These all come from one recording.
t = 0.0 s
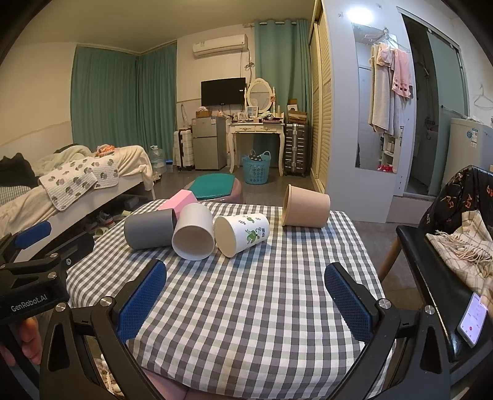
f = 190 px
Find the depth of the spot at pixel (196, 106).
~280.4 centimeters
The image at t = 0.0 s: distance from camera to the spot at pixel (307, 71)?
~214.8 centimeters
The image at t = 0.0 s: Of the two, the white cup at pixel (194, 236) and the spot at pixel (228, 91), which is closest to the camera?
The white cup at pixel (194, 236)
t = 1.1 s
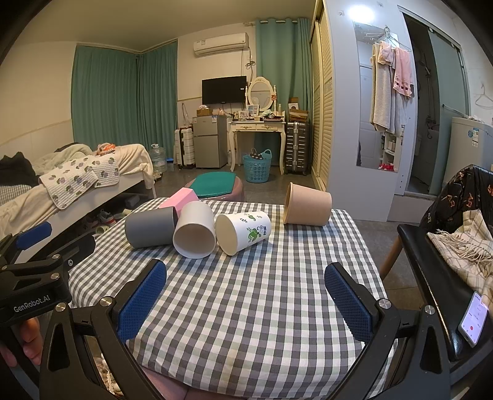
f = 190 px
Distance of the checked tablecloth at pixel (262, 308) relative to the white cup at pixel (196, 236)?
~15.2 centimeters
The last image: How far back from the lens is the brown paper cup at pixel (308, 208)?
~35.6 centimeters
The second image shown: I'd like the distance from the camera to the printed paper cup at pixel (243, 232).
~29.5 centimeters
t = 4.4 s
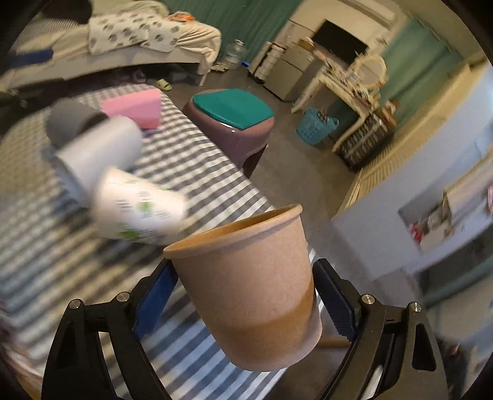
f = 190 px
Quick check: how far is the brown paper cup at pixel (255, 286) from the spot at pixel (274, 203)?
~103.2 centimeters
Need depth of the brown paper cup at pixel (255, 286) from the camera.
~7.7 centimeters
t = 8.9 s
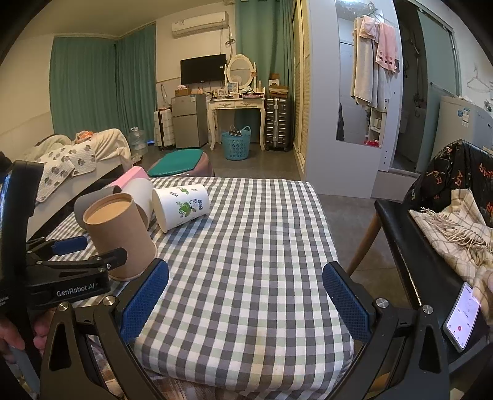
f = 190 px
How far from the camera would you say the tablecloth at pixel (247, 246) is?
~25.5 centimeters
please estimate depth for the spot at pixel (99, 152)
~119.1 centimeters
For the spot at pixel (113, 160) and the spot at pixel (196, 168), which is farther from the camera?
The spot at pixel (113, 160)
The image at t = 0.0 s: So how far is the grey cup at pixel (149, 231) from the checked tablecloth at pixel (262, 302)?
~22.7 centimeters
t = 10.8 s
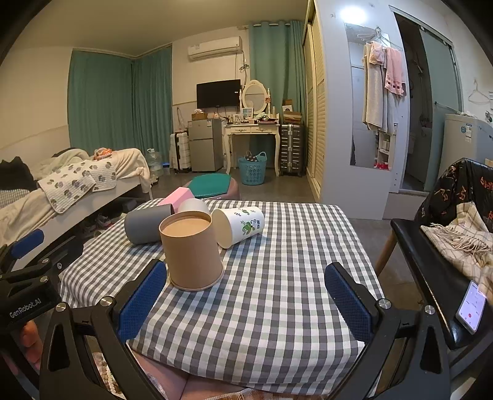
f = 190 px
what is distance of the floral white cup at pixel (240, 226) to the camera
~31.6 centimeters
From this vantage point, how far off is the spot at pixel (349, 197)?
~135.0 centimeters
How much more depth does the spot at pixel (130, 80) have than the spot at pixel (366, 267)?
~237.0 centimeters
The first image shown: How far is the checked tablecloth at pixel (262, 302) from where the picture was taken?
~22.9 centimeters
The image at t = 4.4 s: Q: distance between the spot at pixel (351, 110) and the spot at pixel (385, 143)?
~58.5 centimeters
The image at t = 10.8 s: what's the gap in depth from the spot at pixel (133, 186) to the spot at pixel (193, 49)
~67.1 centimeters
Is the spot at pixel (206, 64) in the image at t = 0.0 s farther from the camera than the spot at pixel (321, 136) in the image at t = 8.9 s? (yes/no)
Yes
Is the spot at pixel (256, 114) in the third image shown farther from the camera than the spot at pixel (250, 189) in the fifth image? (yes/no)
No
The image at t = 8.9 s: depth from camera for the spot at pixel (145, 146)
~264.1 centimeters
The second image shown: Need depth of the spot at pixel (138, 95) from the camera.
~285.4 centimeters
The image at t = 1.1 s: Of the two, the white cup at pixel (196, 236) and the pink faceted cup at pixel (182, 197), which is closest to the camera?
The white cup
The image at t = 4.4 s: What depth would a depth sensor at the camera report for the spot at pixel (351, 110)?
~185.2 centimeters
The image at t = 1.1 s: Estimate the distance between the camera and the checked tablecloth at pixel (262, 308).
~21.7 centimeters
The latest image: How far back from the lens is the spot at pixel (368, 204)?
~133.5 centimeters
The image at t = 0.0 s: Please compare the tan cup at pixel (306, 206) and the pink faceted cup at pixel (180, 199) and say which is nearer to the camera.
The tan cup
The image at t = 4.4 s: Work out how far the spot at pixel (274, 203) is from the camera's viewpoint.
~109.5 centimeters
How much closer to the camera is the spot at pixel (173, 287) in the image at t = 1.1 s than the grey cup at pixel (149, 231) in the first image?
6.4 centimeters
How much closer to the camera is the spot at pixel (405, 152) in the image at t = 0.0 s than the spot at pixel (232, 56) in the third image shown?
100.3 centimeters
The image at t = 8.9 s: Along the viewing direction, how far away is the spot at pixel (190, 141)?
~263.0 centimeters
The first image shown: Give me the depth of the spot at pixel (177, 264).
~29.8 centimeters
